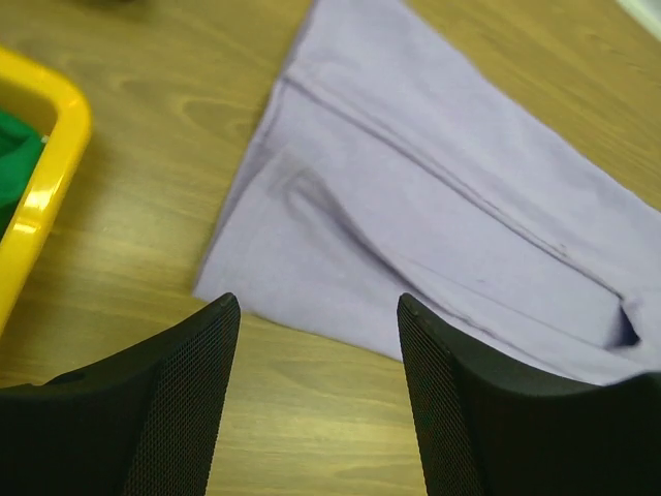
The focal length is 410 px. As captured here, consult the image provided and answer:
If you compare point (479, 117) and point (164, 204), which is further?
point (479, 117)

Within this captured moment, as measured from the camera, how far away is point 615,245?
422 mm

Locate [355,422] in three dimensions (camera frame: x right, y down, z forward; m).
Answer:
(0.016, 0.123, 0.293)

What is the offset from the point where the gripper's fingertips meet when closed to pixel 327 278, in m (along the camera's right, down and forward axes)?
(0.003, -0.001, 0.133)

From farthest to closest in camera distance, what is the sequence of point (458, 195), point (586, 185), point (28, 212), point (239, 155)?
1. point (586, 185)
2. point (458, 195)
3. point (239, 155)
4. point (28, 212)

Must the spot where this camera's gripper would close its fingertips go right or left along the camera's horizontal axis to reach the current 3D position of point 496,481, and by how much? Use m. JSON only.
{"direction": "right", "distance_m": 0.033}

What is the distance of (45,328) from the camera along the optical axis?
8.47 inches

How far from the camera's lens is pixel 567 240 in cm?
39.1

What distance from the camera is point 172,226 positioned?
0.801ft

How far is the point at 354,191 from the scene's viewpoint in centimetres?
29.5

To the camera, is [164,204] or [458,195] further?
[458,195]

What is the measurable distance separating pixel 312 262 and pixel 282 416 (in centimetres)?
10.5

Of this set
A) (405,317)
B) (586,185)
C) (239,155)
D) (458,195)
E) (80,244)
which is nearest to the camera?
(405,317)

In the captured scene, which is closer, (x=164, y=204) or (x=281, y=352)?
(x=164, y=204)

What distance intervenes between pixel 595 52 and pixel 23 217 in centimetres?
52.2

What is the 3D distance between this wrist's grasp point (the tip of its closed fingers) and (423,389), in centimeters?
5.5

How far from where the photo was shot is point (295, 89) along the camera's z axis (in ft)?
0.919

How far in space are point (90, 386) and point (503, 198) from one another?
35.4 cm

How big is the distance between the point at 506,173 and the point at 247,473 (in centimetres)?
31.7

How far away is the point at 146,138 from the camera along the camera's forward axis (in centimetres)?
23.9

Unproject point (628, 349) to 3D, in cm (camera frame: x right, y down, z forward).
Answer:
(31.7, 10.4, 43.0)

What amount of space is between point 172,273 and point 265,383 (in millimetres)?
93

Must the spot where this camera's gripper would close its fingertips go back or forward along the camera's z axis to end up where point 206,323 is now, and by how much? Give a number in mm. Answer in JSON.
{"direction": "back", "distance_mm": 37}

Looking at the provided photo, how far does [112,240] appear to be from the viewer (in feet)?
0.754

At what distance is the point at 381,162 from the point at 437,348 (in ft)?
0.762

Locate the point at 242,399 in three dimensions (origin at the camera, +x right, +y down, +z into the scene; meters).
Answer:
(-0.058, 0.094, 0.259)

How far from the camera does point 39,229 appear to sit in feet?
0.539
